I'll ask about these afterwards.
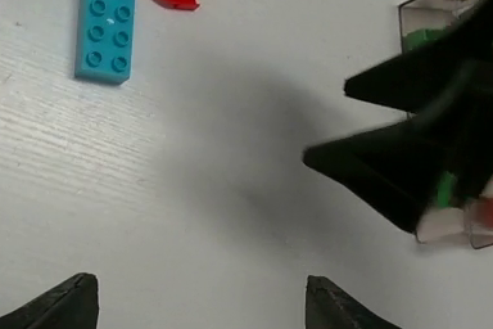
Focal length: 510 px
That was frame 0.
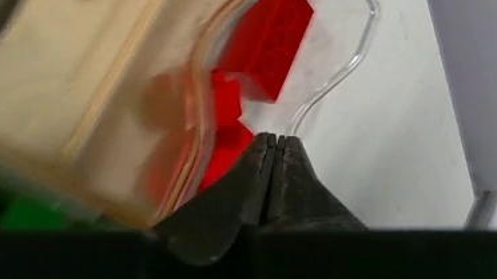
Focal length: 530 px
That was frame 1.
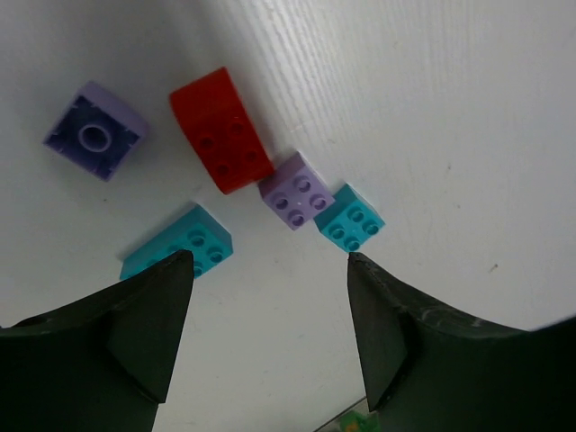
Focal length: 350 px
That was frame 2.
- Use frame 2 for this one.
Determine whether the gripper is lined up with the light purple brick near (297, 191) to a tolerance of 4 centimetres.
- yes
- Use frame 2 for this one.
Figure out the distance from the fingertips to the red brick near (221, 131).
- Around 6.8 centimetres to the red brick near (221, 131).
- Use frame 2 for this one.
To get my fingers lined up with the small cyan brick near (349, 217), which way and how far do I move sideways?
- For the small cyan brick near (349, 217): 4.7 centimetres to the right.
